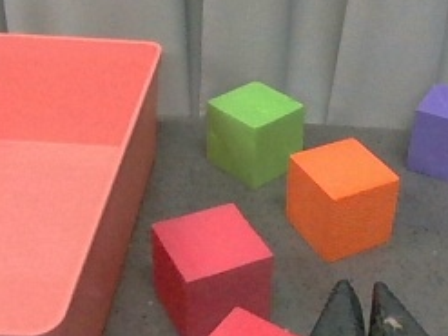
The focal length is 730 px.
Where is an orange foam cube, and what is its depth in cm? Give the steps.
Location: (343, 191)
Edges: (327, 144), (358, 250)
Size in pixels = sqrt((358 - 327)^2 + (250 - 144)^2) = 110 px
Physical size ≈ 8.4 cm
Depth = focal length * physical size / size in pixels = 730 * 8.4 / 110 = 55.7 cm
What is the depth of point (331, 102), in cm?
70.4
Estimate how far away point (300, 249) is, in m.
0.552
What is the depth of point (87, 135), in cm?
64.9
